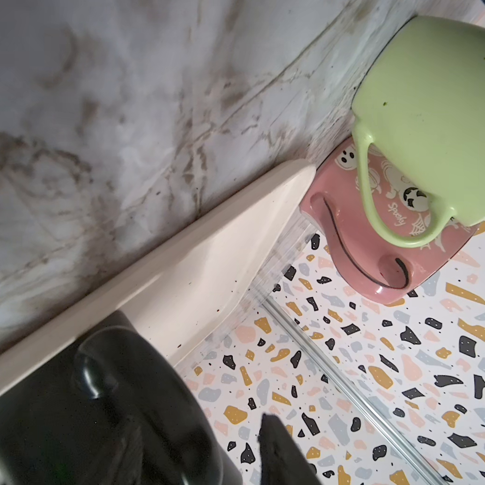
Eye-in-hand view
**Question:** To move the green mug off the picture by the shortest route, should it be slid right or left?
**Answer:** Right

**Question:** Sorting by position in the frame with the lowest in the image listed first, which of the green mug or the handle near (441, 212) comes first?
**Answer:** The handle

